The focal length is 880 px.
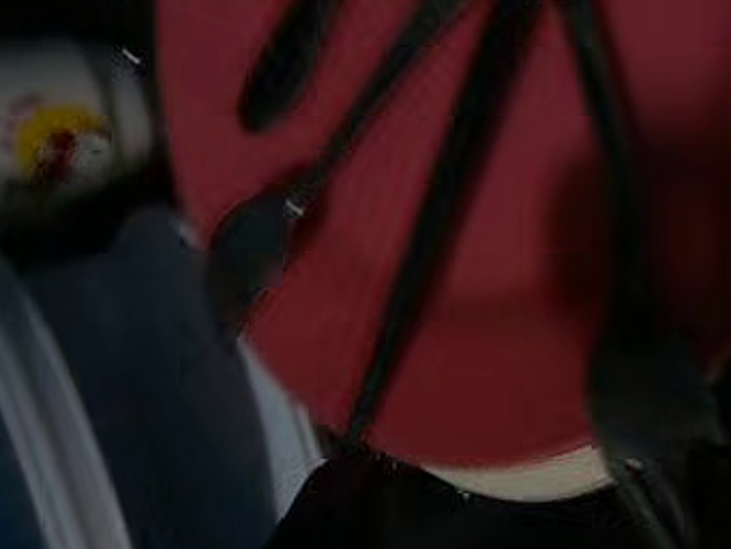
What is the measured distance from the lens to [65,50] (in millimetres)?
402

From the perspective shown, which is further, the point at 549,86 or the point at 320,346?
the point at 320,346

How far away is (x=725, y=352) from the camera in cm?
14.7

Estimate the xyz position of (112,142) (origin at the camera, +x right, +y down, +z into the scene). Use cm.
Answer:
(-11.0, -5.8, 39.9)

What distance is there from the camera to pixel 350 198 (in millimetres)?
242

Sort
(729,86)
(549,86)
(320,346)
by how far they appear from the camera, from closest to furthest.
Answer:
1. (729,86)
2. (549,86)
3. (320,346)

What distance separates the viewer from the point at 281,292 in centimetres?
26.2

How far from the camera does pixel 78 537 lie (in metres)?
0.28

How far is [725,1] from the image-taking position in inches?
5.80

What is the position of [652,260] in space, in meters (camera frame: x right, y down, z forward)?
(0.055, -0.003, 0.164)

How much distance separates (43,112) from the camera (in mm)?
384

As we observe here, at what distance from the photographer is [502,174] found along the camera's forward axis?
196 millimetres

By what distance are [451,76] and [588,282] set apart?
0.06 metres

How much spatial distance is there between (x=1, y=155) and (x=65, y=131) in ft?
0.09

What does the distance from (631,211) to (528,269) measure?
0.113ft

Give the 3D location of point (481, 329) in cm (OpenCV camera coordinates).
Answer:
(2.8, 1.3, 20.8)

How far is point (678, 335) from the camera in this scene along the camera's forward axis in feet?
0.44

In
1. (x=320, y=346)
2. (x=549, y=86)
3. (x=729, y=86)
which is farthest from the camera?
(x=320, y=346)

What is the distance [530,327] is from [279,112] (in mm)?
105

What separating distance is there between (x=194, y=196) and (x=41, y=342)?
64 millimetres

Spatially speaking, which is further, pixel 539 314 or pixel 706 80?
pixel 539 314

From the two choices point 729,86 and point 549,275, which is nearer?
point 729,86

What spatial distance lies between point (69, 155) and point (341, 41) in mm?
197
